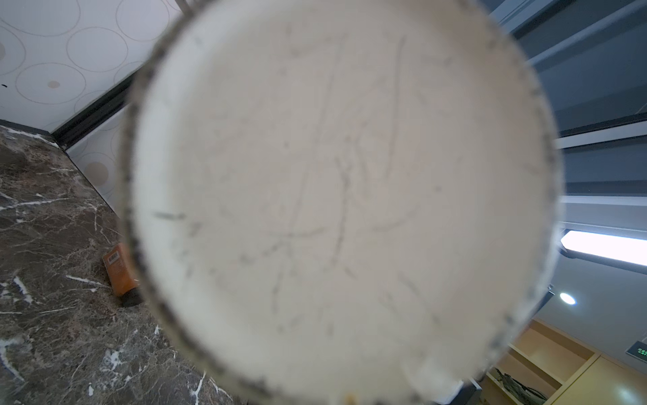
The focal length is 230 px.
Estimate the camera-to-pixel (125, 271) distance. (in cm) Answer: 40.5cm.
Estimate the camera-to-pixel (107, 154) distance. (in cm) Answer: 58.6cm.
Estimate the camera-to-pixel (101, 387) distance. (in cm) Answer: 30.4cm.
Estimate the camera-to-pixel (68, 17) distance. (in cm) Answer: 39.5cm.
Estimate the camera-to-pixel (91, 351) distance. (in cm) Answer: 32.0cm.
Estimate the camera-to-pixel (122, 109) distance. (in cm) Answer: 58.0cm.
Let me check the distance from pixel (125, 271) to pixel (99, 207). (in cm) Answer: 19.4cm.
